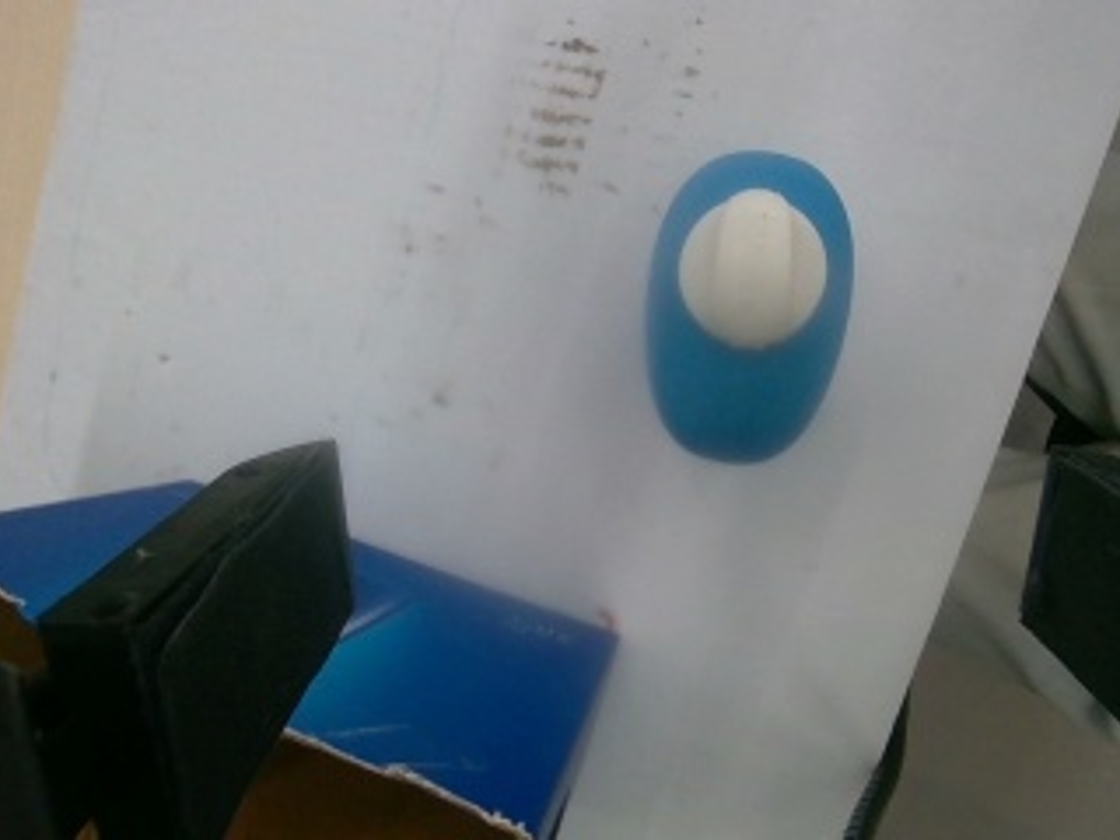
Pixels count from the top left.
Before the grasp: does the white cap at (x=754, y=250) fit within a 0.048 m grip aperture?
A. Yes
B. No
A
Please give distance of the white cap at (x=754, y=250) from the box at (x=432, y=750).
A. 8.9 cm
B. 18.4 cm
B
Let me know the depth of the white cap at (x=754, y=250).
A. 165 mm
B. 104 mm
A
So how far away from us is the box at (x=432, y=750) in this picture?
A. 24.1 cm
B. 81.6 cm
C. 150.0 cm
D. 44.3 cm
A
